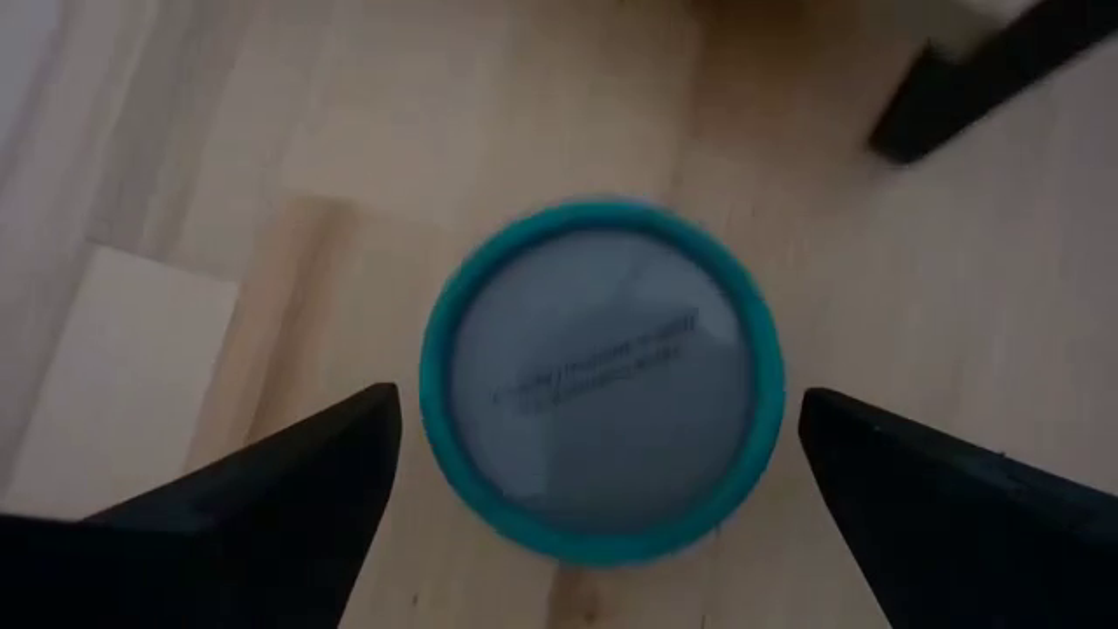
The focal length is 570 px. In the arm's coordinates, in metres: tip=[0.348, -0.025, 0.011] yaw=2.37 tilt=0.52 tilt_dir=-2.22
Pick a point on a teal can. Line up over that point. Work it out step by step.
Teal can: pixel (600, 380)
Where the gripper would land: (615, 418)
Error right in the picture: about -0.003 m
Error up in the picture: about 0.007 m
Picture right, in the arm's axes = (cos(yaw), sin(yaw)) = (cos(2.37), sin(2.37)) = (-0.717, 0.697)
Picture up, in the arm's axes = (-sin(yaw), cos(yaw)) = (-0.697, -0.717)
Move = error right * picture right + error up * picture up = -0.003 * (-0.717, 0.697) + 0.007 * (-0.697, -0.717) = (-0.003, -0.007) m
Target = tip + move = (0.348, -0.025) + (-0.003, -0.007) = (0.345, -0.032) m
Distance to move = sqrt((-0.003)^2 + (-0.007)^2) = 0.008 m
Already lined up (within 0.02 m)? 0.008 < 0.02, so yes
